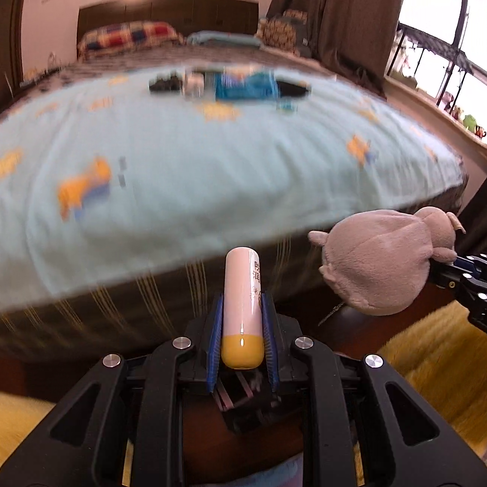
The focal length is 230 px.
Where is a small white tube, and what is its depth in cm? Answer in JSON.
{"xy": [242, 292], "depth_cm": 10.6}
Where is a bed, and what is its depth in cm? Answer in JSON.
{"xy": [206, 157], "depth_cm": 18.5}
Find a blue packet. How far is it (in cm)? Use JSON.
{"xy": [247, 84], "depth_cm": 27.0}
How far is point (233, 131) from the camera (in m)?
0.217
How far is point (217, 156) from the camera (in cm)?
18.8
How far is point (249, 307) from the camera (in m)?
0.100
